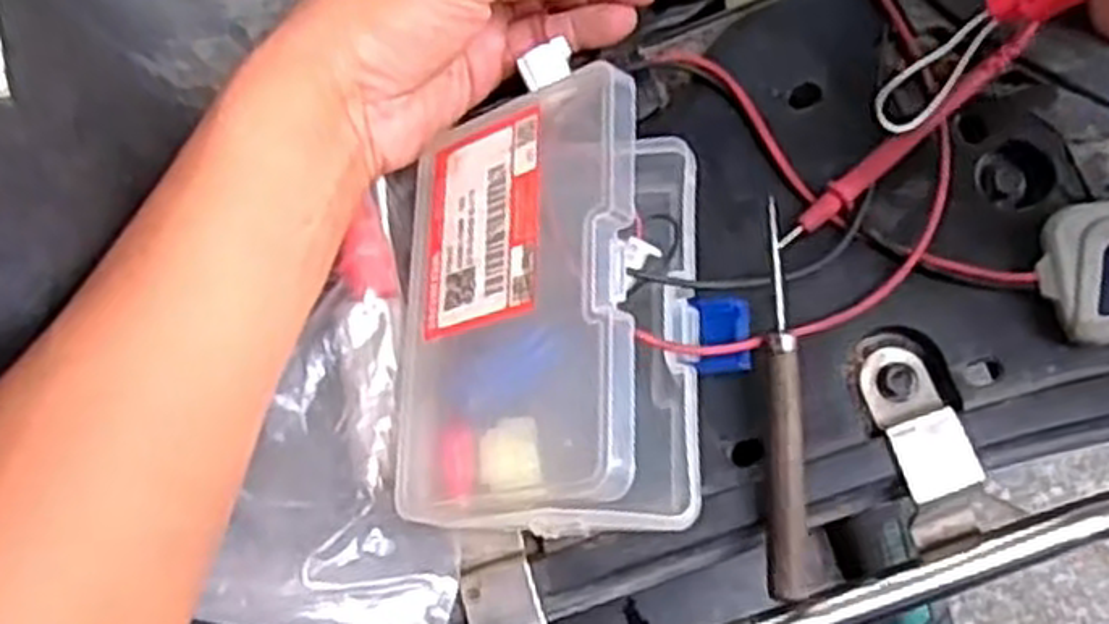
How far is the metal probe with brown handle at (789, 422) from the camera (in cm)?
37.4
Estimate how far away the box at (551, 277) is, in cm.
35.8
